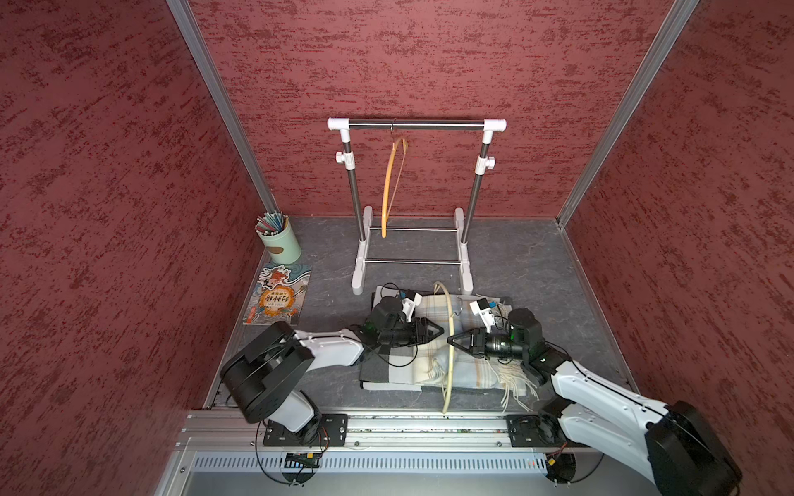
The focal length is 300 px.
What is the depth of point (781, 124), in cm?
54.3
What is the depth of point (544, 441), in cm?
73.0
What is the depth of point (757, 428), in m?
0.58
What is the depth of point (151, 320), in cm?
66.0
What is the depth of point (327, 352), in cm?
54.1
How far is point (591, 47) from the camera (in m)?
0.79
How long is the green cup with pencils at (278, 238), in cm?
19.3
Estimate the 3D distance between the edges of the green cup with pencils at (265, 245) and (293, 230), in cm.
11.3
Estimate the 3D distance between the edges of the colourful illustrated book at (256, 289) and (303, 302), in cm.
16.8
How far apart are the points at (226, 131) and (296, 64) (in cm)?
31.8
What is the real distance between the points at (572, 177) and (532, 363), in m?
0.78
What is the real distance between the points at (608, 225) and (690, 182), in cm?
30.0
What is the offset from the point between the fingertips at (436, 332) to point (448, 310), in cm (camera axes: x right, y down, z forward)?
2.9, -6.3, -1.4
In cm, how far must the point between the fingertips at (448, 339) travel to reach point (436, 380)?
11.3
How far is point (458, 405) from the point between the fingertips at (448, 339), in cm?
18.2
